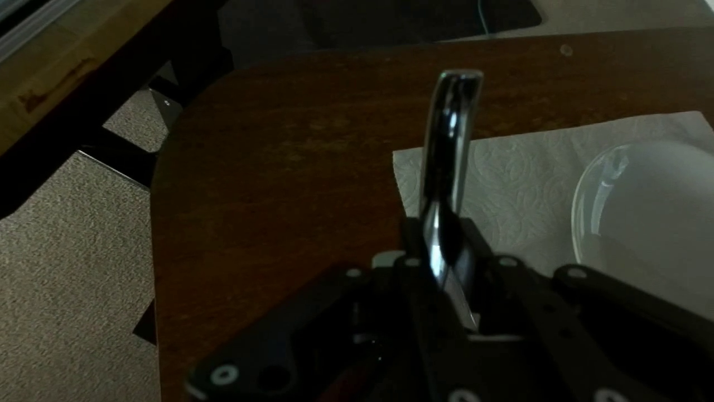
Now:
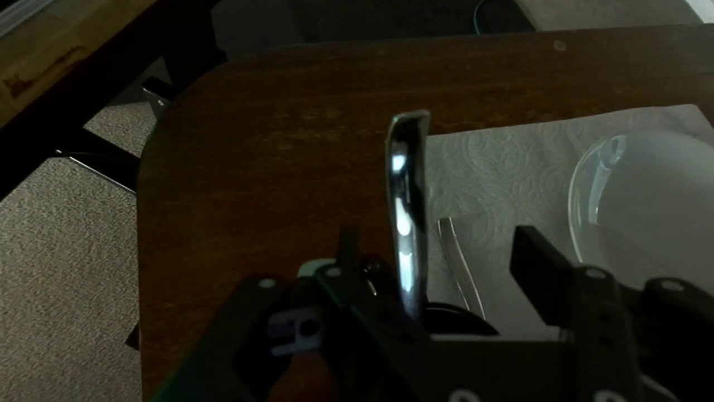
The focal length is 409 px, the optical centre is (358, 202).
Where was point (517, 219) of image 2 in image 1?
[521, 229]
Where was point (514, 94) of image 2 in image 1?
[520, 101]
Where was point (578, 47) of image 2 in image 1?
[585, 51]
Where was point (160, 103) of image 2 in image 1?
[167, 103]
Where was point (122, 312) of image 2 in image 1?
[129, 302]
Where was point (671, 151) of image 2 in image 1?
[674, 161]
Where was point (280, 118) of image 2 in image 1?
[289, 127]
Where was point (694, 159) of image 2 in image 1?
[697, 169]
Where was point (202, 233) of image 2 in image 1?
[214, 245]
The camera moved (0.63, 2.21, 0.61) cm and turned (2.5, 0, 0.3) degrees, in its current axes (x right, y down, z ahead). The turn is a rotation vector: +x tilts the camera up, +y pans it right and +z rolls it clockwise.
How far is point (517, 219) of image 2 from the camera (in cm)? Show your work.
Match in image 1: (521, 229)
Lens distortion: small
Corrected for the turn = (521, 229) rotated by (-2.5, 0, -0.3) degrees = (522, 246)
Shift in y = 246 − 219 = 27 px
Pixels from centre = 246 − 202 = 44 px
Depth = (focal length × move down − pixels from centre × move ahead) / shift = (409 × 2.21 − 44 × 0.61) / 27 = (903.89 − 26.84) / 27 = 877.05 / 27 = 32.5 cm
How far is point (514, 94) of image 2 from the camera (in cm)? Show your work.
Match in image 1: (520, 101)
Lens distortion: small
Corrected for the turn = (520, 101) rotated by (-2.5, 0, -0.3) degrees = (518, 119)
Shift in y = 119 − 94 = 25 px
Pixels from centre = 119 − 202 = -83 px
Depth = (focal length × move down − pixels from centre × move ahead) / shift = (409 × 2.21 − (-83) × 0.61) / 25 = (903.89 − (-50.63)) / 25 = 954.52 / 25 = 38.2 cm
